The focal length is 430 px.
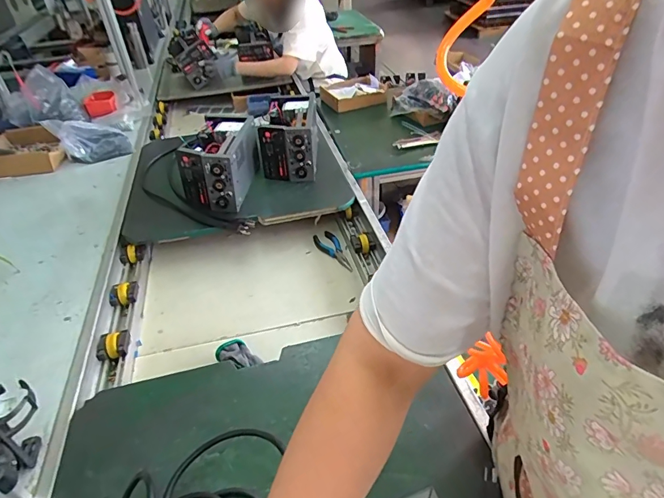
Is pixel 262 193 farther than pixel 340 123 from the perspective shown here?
No

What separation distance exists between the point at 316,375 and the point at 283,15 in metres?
1.95

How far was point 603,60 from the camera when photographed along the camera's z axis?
18.8 centimetres

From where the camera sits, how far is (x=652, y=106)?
6.92 inches

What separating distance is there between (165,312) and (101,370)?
0.18 meters

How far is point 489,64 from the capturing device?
0.25m

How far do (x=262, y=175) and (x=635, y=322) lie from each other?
1.15 meters

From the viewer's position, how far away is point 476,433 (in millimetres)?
626

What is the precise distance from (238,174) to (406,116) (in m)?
0.69

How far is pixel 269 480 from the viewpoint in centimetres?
57.6

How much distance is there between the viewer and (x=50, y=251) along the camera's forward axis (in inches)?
39.69

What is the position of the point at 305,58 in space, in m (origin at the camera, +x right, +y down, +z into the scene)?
(-0.126, -0.893, 1.997)

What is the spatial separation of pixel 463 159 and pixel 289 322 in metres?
0.70

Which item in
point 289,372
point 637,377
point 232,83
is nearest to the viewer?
point 637,377

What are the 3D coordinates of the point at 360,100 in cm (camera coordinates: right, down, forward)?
(11.1, -57.6, 165.1)

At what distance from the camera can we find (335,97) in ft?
5.35

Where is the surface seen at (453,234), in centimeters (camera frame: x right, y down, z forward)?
(7.6, -0.9, 26.7)

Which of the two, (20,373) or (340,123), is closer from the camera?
(20,373)

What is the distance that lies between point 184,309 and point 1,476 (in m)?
0.45

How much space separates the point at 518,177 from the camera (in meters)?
0.22

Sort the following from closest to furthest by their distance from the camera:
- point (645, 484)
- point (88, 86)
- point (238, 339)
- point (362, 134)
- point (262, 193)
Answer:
point (645, 484) < point (238, 339) < point (262, 193) < point (362, 134) < point (88, 86)

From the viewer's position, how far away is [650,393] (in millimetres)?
171
